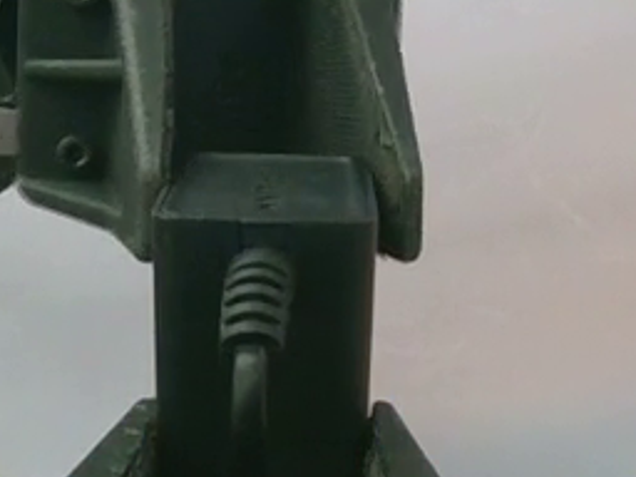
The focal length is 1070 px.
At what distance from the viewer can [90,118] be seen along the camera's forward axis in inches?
7.68

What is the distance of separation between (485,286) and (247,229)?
629 mm

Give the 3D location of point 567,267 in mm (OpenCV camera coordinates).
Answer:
(169, 20, 727)

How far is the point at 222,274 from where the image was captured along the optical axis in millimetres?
120

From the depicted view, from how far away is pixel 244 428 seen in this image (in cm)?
11.7

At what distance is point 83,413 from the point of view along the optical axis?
0.785 meters

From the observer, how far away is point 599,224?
2.345 ft

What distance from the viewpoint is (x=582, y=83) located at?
2.239ft

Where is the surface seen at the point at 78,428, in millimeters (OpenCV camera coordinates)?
(-179, 142, 790)

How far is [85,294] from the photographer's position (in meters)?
0.750

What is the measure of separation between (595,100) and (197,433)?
604mm

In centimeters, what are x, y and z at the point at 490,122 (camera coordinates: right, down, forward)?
(11.1, -7.4, 69.4)

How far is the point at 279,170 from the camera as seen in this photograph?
138mm

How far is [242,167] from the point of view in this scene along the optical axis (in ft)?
0.459
